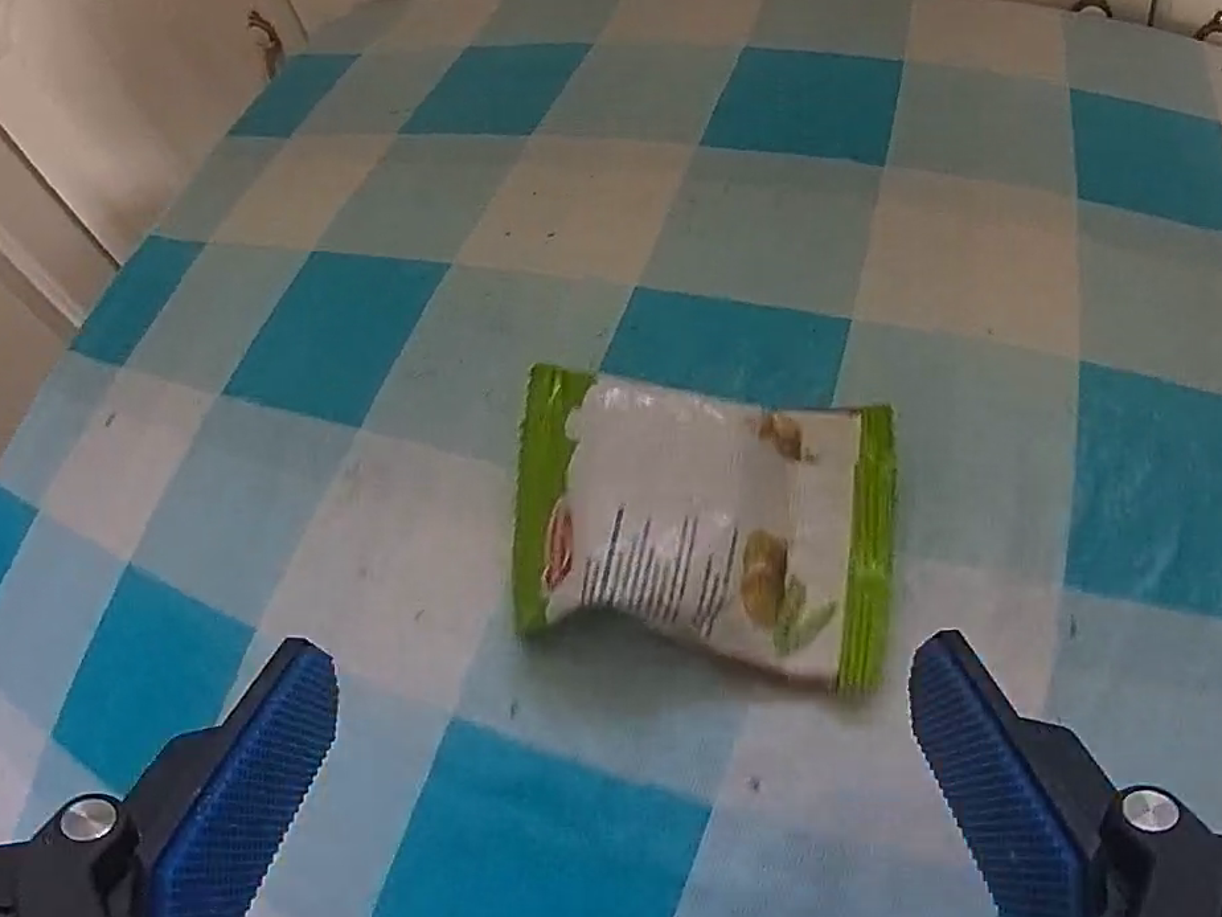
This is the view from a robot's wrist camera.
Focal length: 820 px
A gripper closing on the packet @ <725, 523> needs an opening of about 4.7 cm.
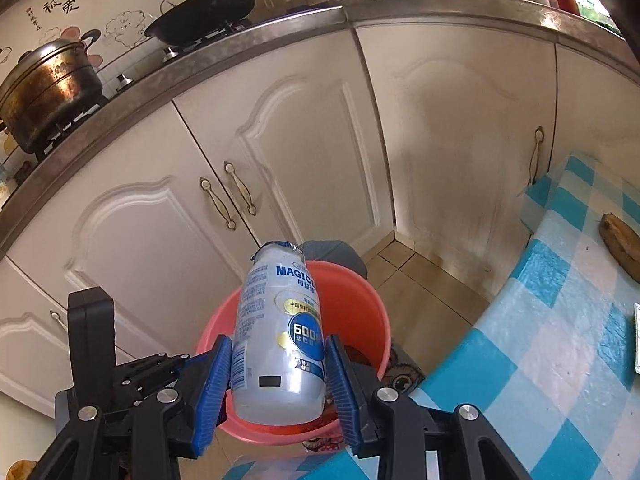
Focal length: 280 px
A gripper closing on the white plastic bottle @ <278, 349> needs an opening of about 3.8 cm.
